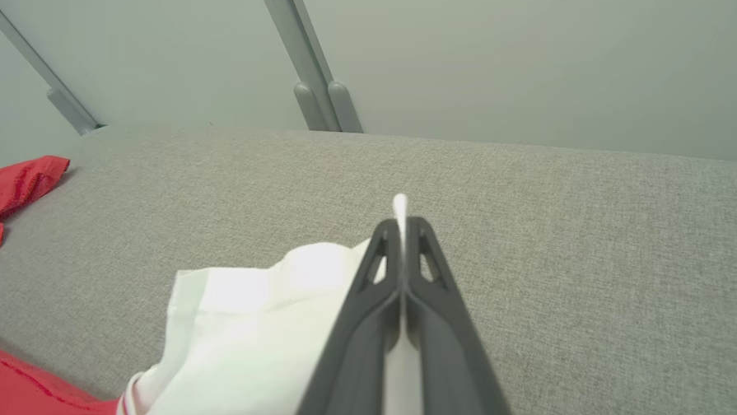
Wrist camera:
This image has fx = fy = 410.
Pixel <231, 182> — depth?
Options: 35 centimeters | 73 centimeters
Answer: 35 centimeters
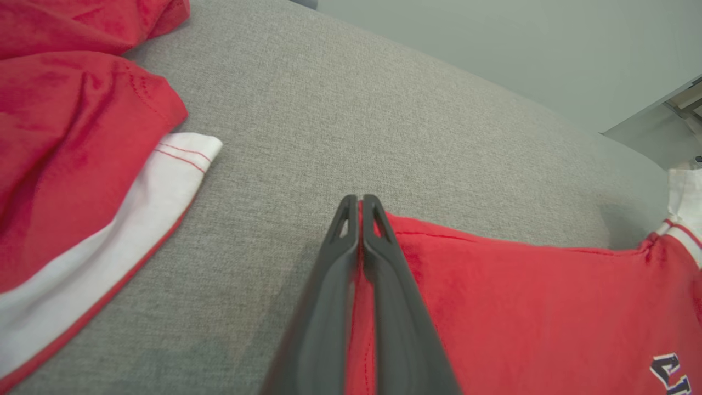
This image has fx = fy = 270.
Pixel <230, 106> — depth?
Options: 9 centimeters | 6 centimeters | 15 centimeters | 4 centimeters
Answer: 15 centimeters
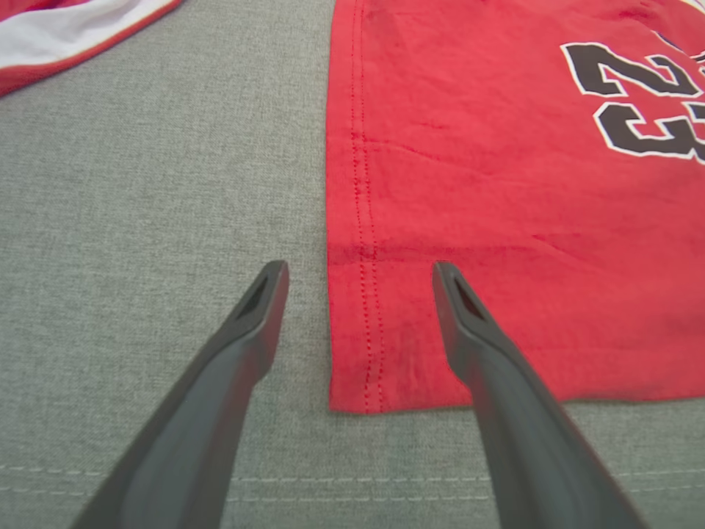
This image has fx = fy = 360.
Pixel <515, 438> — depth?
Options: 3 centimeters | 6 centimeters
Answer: 6 centimeters
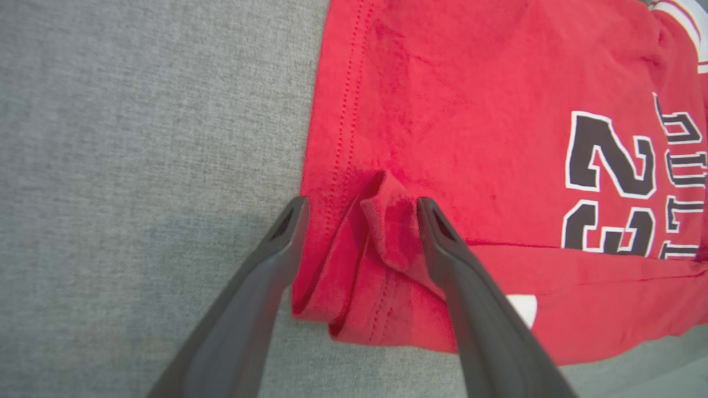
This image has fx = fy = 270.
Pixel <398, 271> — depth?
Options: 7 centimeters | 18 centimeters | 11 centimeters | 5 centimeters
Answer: 11 centimeters
